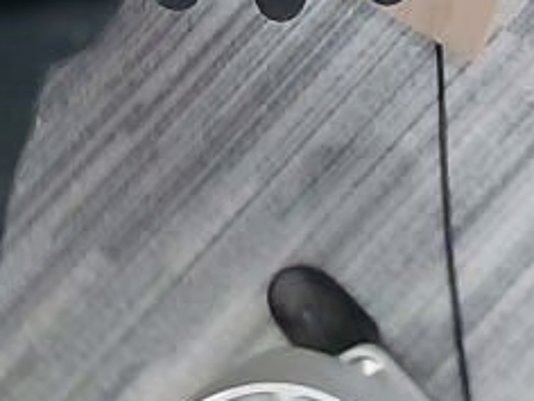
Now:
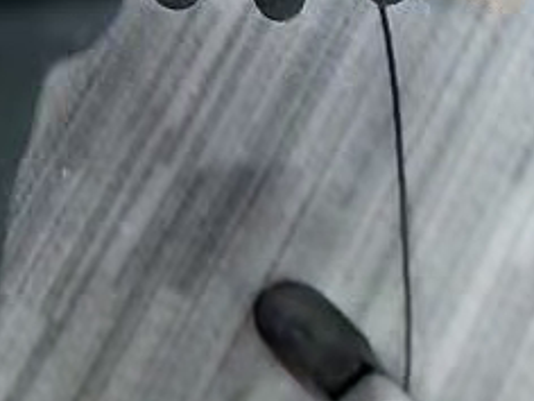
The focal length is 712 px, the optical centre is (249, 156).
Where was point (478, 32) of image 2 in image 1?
[456, 84]
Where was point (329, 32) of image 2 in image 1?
[312, 49]
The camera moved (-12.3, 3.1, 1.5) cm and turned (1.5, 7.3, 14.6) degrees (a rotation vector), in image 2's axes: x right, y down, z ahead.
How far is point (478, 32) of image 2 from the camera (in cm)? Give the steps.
In image 1: (456, 84)
Lens distortion: small
With the camera's turn undone = (456, 84) rotated by (-1.5, -7.3, -14.6) degrees = (340, 67)
Parallax in x = 340 - 478 = -138 px
Pixels from centre = 340 - 249 = 91 px
Depth = (focal length * move right - pixels from centre * move ahead) / parallax = (712 * (-12.3) - 91 * 1.5) / (-138) = (-8757.6 - 136.5) / (-138) = -8894.1 / (-138) = 64.5 cm
